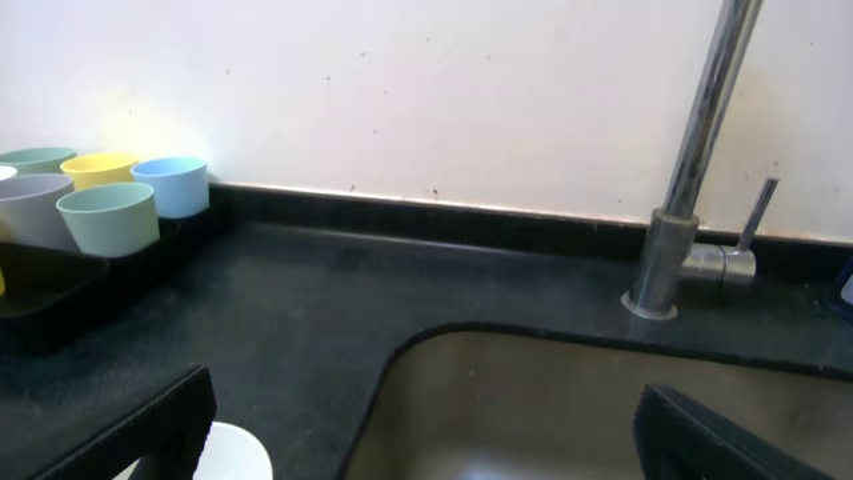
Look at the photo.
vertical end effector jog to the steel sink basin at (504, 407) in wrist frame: 235 millimeters down.
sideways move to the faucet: 213 millimeters right.
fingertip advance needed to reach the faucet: 256 millimeters.
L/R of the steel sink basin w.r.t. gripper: Right.
